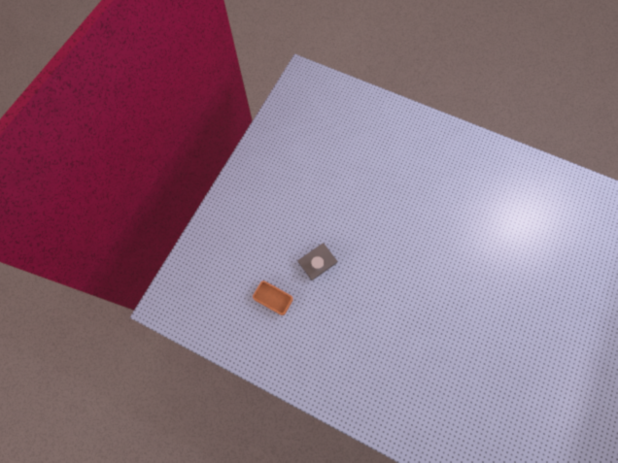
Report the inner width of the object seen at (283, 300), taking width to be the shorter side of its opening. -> 3.8 cm
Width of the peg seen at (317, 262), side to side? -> 2.6 cm
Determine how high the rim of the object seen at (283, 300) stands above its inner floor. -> 1.1 cm
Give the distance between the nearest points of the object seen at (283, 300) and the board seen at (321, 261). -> 5.5 cm
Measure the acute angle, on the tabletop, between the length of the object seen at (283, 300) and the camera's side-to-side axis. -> 29°
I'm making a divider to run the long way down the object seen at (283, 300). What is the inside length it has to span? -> 7.1 cm
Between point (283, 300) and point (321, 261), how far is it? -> 11.7 cm
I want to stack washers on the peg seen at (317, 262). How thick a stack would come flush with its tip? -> 2.2 cm
